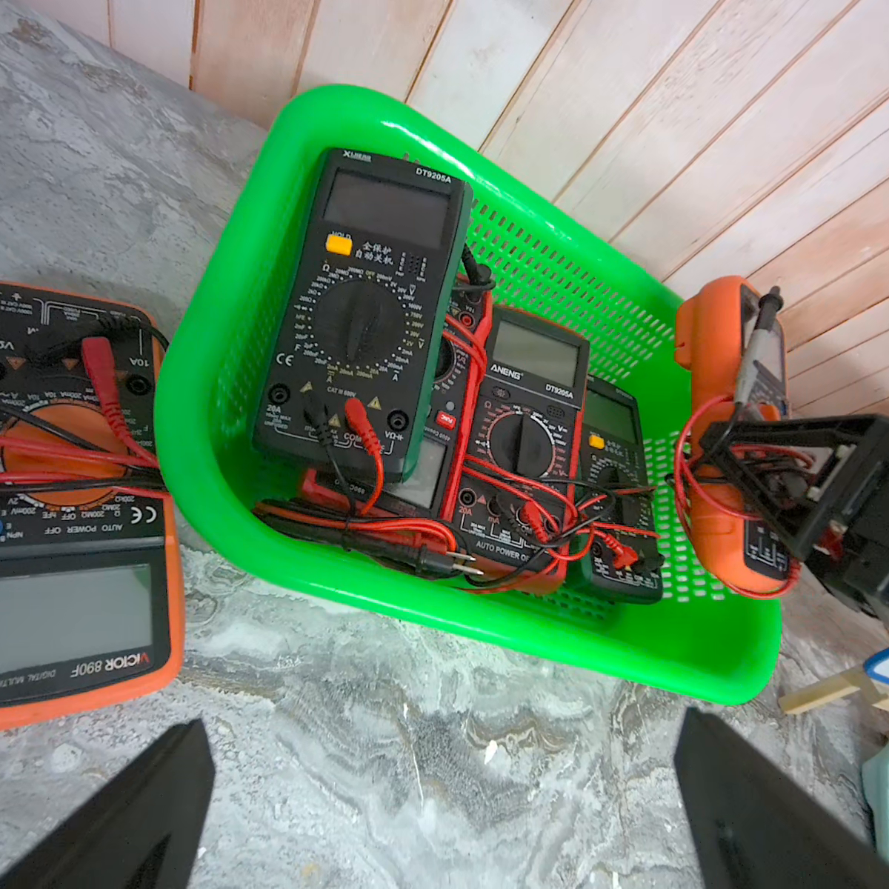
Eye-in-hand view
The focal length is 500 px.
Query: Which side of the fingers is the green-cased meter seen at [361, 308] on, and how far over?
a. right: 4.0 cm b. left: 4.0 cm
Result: b
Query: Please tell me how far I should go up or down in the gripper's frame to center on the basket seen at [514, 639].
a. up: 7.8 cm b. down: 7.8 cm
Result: b
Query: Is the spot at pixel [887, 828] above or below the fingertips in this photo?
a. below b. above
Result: a
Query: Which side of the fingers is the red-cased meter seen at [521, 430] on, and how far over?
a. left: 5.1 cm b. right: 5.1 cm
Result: b
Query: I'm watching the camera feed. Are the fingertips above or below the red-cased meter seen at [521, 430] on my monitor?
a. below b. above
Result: a
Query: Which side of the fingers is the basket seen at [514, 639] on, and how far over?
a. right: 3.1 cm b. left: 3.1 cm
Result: a
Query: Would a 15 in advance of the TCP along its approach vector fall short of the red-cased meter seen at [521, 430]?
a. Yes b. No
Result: b
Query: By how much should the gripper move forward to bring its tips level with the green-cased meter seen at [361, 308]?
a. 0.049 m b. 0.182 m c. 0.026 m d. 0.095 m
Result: b
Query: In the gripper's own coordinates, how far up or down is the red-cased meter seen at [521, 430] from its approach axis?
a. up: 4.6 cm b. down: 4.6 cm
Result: b
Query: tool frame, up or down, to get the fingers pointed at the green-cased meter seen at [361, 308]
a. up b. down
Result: a
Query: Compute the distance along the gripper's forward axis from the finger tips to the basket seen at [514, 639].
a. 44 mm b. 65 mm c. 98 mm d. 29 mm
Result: c
